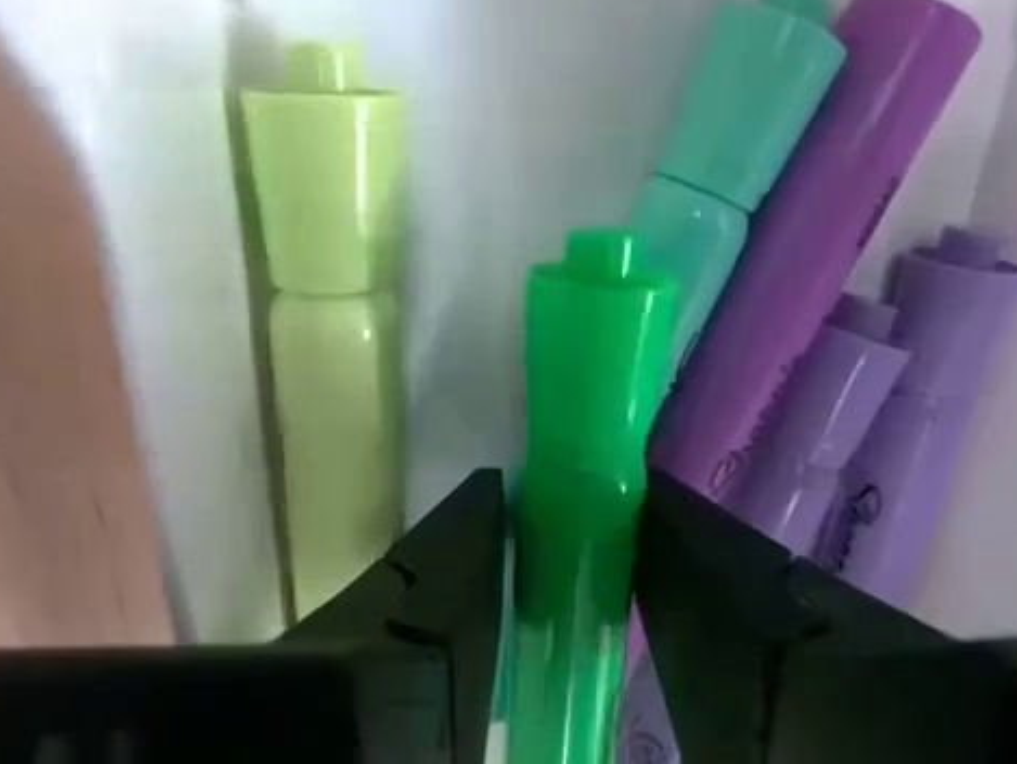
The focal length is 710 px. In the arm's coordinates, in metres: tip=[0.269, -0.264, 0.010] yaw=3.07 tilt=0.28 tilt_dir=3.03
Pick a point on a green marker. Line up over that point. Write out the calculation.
Green marker: at (580, 396)
Spot straight below the gripper: (568, 495)
Gap right in the picture ~ -0.006 m
Gap up in the picture ~ 0.025 m
Picture right, in the arm's axes = (cos(yaw), sin(yaw)) = (cos(3.07), sin(3.07)) = (-0.997, 0.072)
Picture up, in the arm's axes = (-sin(yaw), cos(yaw)) = (-0.072, -0.997)
Move = gap right * picture right + gap up * picture up = -0.006 * (-0.997, 0.072) + 0.025 * (-0.072, -0.997) = (0.004, -0.025) m
Target = tip + move = (0.269, -0.264) + (0.004, -0.025) = (0.273, -0.289) m
Length of the move = sqrt(0.004**2 + (-0.025)**2) = 0.025 m
Lined up before moving (within 0.02 m)? 0.025 >= 0.02, so no
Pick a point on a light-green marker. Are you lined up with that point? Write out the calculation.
Light-green marker: at (319, 309)
Spot straight below the gripper: (568, 495)
Gap right in the picture ~ -0.034 m
Gap up in the picture ~ 0.032 m
Picture right, in the arm's axes = (cos(yaw), sin(yaw)) = (cos(3.07), sin(3.07)) = (-0.997, 0.072)
Picture up, in the arm's axes = (-sin(yaw), cos(yaw)) = (-0.072, -0.997)
Move = gap right * picture right + gap up * picture up = -0.034 * (-0.997, 0.072) + 0.032 * (-0.072, -0.997) = (0.032, -0.034) m
Target = tip + move = (0.269, -0.264) + (0.032, -0.034) = (0.301, -0.298) m
Length of the move = sqrt(0.032**2 + (-0.034)**2) = 0.047 m
Lined up (within 0.02 m)? 0.047 >= 0.02, so no
